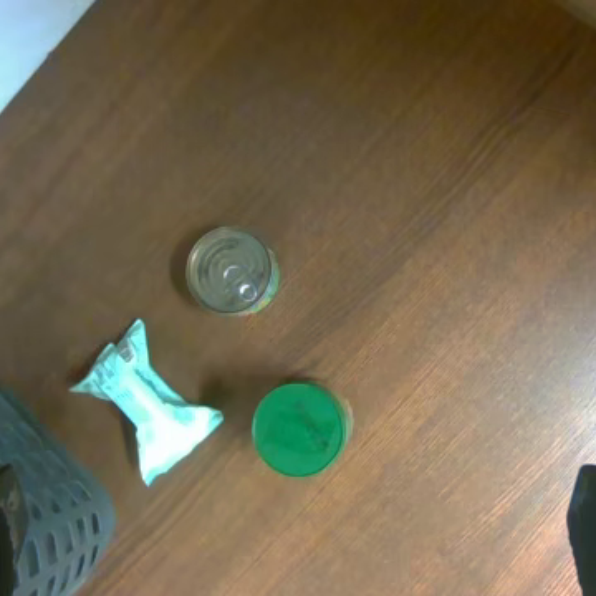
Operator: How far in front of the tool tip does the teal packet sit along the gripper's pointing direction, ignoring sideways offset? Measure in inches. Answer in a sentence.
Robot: Along the gripper's pointing direction, the teal packet lies ahead of the fingertips by 11.3 inches.
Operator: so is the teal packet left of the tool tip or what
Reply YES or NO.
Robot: YES
